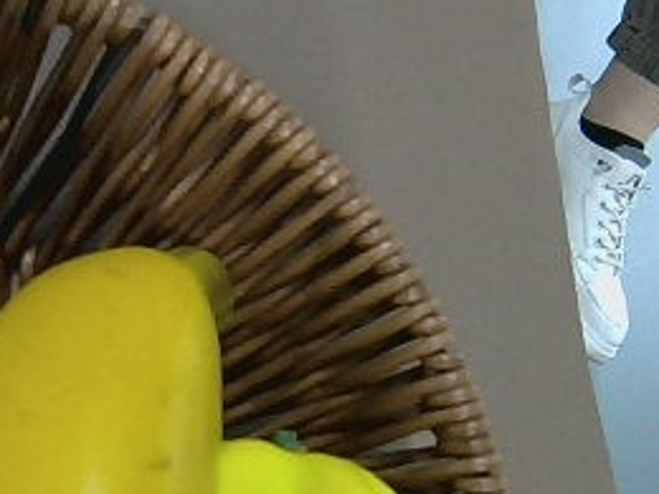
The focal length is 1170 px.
(1) Taking 40 centimetres as the threshold, is the surface at column 520, row 163 beyond it from the camera? Answer yes or no.
Solution: no
(2) Would you say the surface at column 414, row 110 lies more than 20 centimetres from where the camera is? Answer yes or no.
Solution: yes
(3) Give the depth of the surface at column 24, row 19 relative to the camera. Give it in centimetres.
Solution: 18.6 centimetres
(4) quick q: the surface at column 495, row 343 farther from cam than the surface at column 84, row 480? Answer yes or no.
Solution: yes
(5) Need depth of the surface at column 300, row 264 from the camera. Give it in centimetres.
Solution: 20.6 centimetres
(6) Let me check the distance from the surface at column 24, row 19 to the surface at column 300, row 264. Give it in centimetres.
Solution: 6.3 centimetres
(7) Estimate the distance that separates the surface at column 84, row 480 and the surface at column 599, row 472. Give it in centimetres.
Solution: 17.5 centimetres
(8) How far from the camera would you say the surface at column 599, row 472 is? Give it in centimetres.
Solution: 27.8 centimetres
